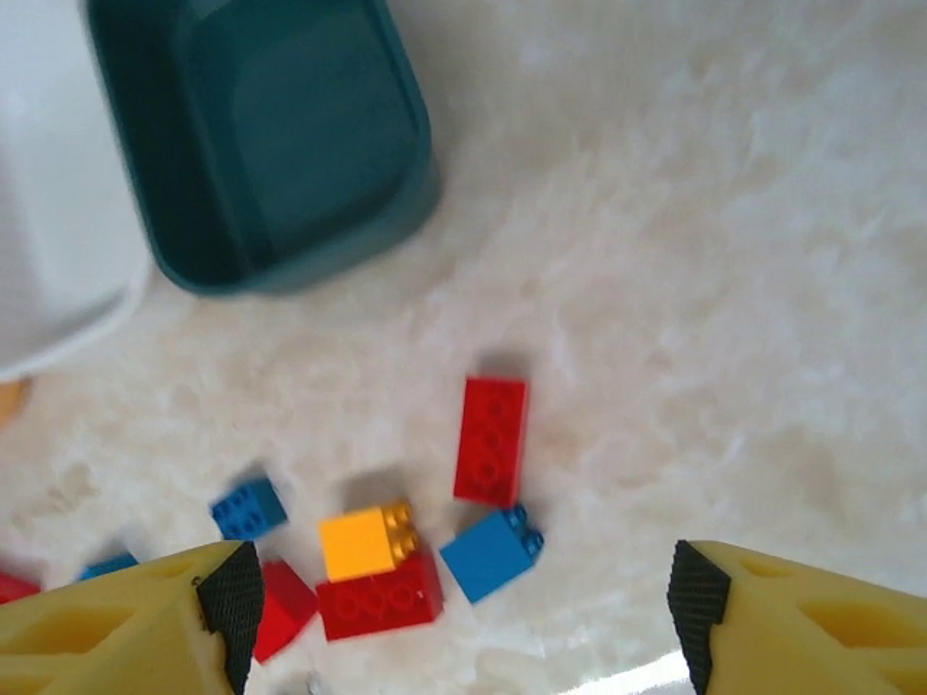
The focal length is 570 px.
Determine the left-right offset of the orange-yellow brick located at (368,542) from the fingertips. Give it in meters. Tell me briefly.
It comes to 0.049 m to the left.
How deep is the blue lego located at (500,549) relative to the fingertips, in the gripper's pointing direction, in meters? Tell me briefly.
Estimated 0.139 m.
How much more must the gripper move forward for its fingers to be level with the dark teal tray located at (275,131), in meters? Tell me briefly.
Roughly 0.322 m.
how far left or right do the fingers have to go to be in line with the blue lego located at (500,549)
Give it in meters. Tell me briefly.
0.018 m to the right.
Lateral shift needed to align the end effector with the dark teal tray located at (275,131), in meters? Tell me briefly.
Just about 0.120 m to the left.
